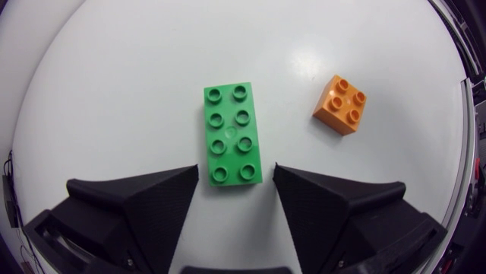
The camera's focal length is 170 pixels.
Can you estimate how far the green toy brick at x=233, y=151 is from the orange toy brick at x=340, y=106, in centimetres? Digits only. 7.6
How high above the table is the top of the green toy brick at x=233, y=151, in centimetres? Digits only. 2.4
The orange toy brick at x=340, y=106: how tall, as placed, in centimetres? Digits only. 2.3
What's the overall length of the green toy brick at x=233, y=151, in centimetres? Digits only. 6.2
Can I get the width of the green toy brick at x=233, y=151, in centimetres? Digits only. 3.1
